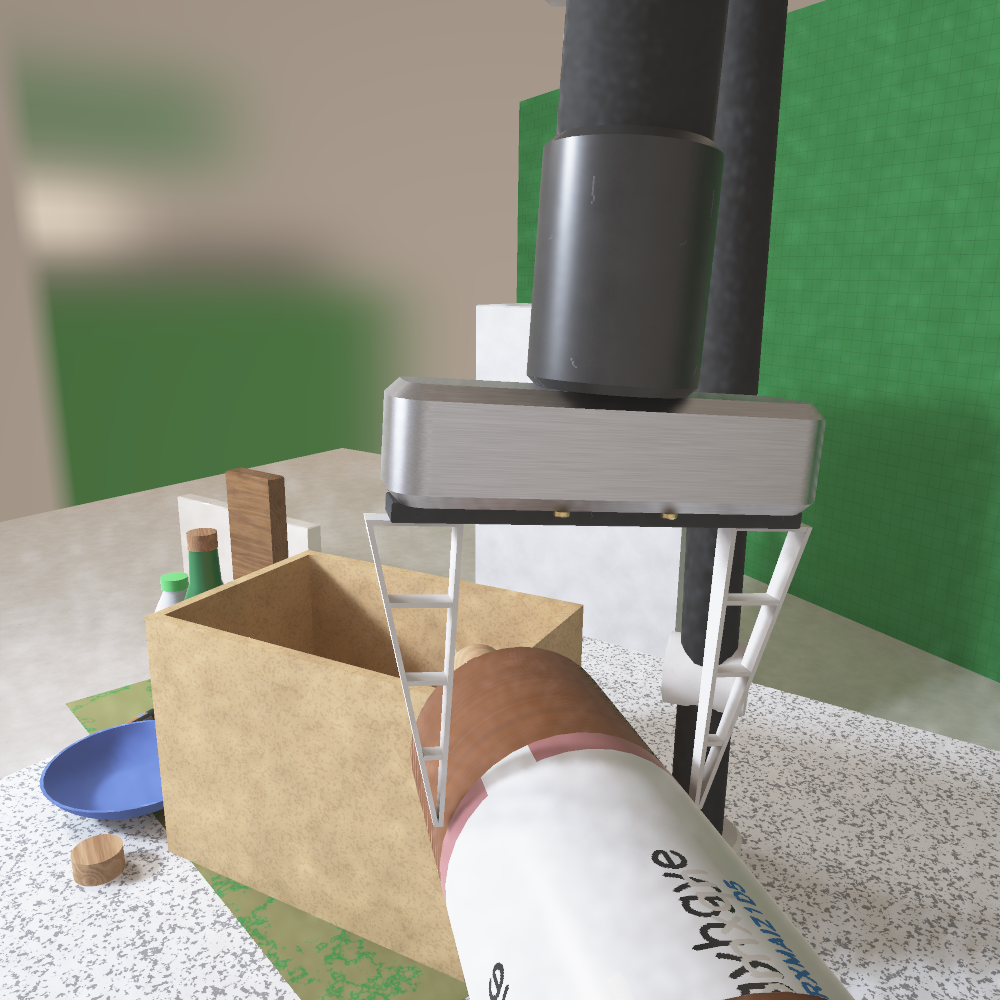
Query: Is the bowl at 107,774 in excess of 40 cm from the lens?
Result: Yep
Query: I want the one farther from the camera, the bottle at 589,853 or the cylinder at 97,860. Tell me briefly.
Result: Looks like the cylinder.
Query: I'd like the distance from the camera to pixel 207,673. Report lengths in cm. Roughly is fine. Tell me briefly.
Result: Roughly 68 cm from the viewpoint.
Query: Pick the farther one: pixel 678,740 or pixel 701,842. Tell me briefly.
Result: Pixel 678,740.
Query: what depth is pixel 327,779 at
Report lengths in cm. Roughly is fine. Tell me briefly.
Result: Approximately 64 cm.
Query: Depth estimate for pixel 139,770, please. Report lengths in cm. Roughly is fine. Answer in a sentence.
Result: The camera is 87 cm from pixel 139,770.
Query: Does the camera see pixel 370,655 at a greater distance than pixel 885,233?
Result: Nope
